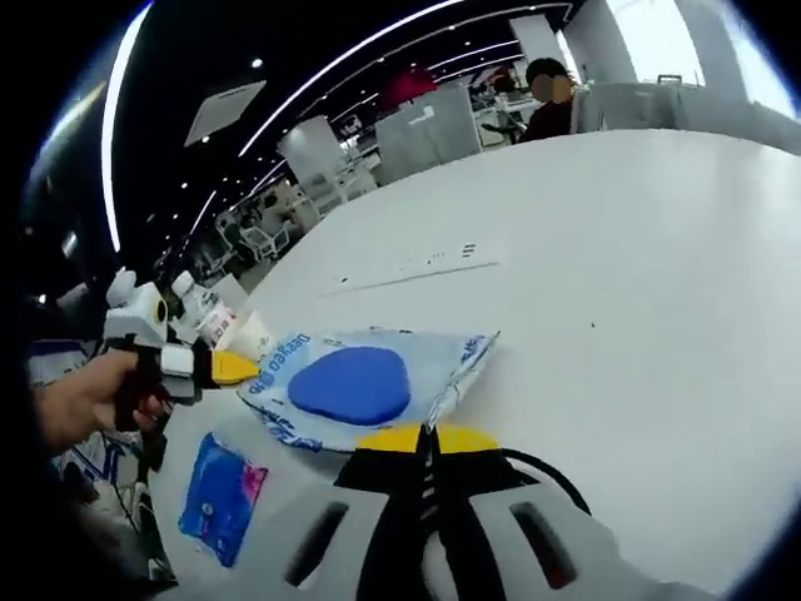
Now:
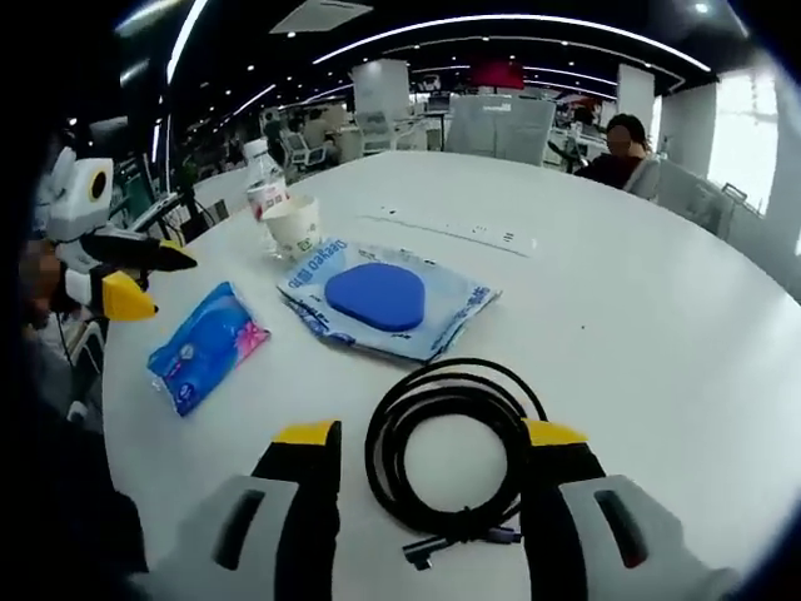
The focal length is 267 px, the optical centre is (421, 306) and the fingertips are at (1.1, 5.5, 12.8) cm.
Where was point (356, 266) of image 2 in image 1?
[320, 357]
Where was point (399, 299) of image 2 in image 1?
[377, 385]
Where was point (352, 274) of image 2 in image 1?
[317, 368]
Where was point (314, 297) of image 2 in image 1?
[276, 400]
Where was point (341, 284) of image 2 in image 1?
[305, 382]
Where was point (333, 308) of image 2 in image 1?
[299, 410]
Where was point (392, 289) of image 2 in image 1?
[366, 376]
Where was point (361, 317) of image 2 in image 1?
[333, 415]
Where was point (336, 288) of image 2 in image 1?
[300, 387]
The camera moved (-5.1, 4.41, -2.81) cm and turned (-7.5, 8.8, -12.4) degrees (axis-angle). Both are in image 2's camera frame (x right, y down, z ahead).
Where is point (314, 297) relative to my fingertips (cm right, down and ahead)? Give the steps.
Same point in image 1: (276, 400)
Lens distortion: too large to triangulate
Depth by eye ≈ 26.9 cm
Right of the camera ≈ -11.4 cm
Down from the camera ≈ -0.9 cm
From the fingertips = (right, down, depth) - fingertips = (-11.4, -0.9, 26.9) - (1.1, 5.5, 12.8) = (-12.5, -6.4, 14.1) cm
Between the fingers? no
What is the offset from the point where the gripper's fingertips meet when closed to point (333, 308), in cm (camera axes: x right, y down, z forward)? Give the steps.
Same point in image 1: (299, 410)
Lens distortion: too large to triangulate
Depth by eye ≈ 25.4 cm
Right of the camera ≈ -8.7 cm
Down from the camera ≈ 0.3 cm
From the fingertips = (right, down, depth) - fingertips = (-8.7, 0.3, 25.4) - (1.1, 5.5, 12.8) = (-9.8, -5.2, 12.6) cm
Between the fingers? no
